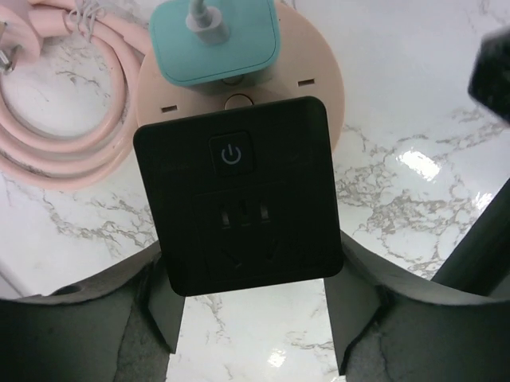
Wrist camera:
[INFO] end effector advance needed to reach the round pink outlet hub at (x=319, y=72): 2 in
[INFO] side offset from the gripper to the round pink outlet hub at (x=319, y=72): 1 in to the right
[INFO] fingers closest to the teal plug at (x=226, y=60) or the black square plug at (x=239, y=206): The black square plug
